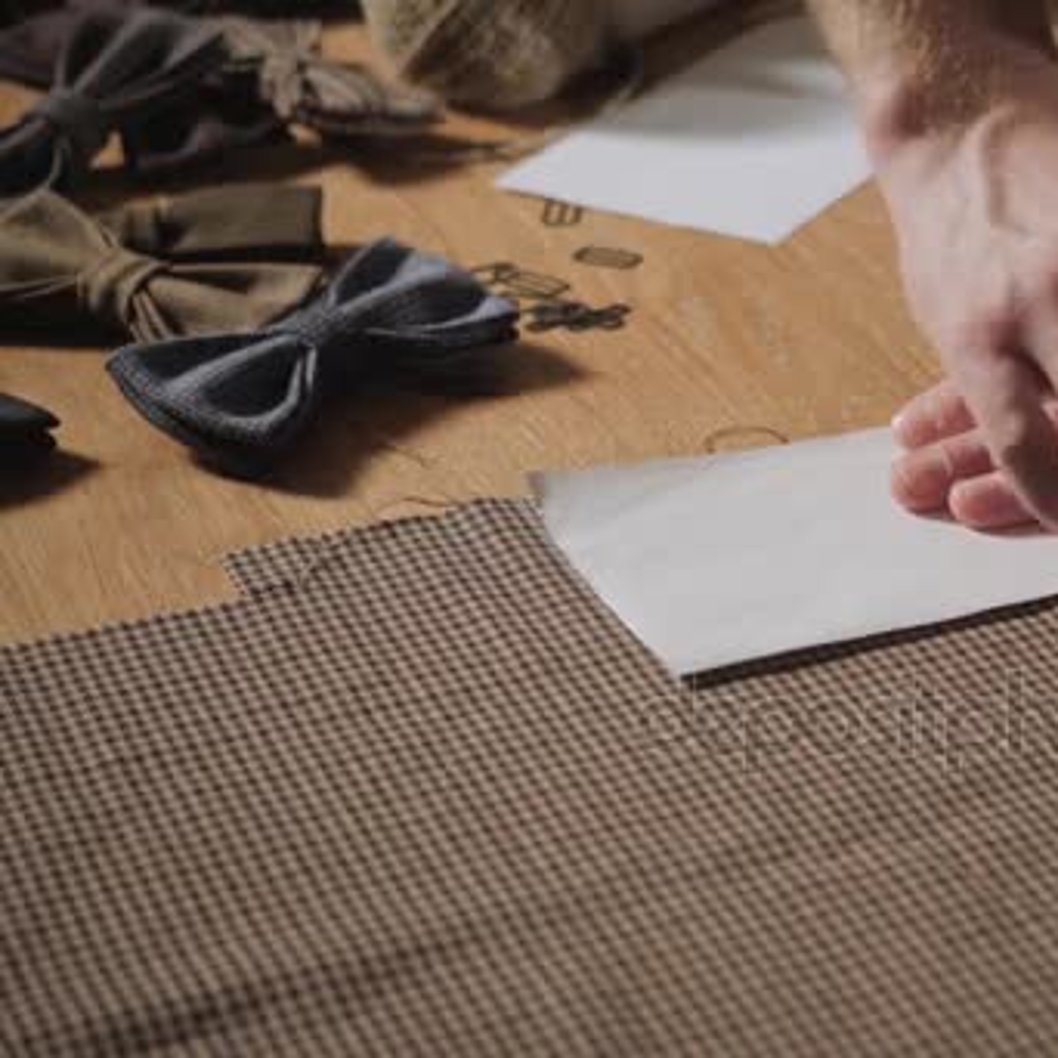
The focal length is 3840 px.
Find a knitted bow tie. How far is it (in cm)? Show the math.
Position in the image: (313, 354)
Opposite edges: (143, 416), (508, 301)
Size in pixels = sqrt((508 - 143)^2 + (416 - 301)^2) = 383 px
Physical size: about 11.2 cm
Depth = focal length * physical size / size in pixels = 3840 * 11.2 / 383 = 112.3 cm
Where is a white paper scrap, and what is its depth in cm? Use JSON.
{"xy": [821, 552], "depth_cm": 105.1}
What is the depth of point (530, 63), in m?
1.320
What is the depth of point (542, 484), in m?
1.078
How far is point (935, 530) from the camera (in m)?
1.062
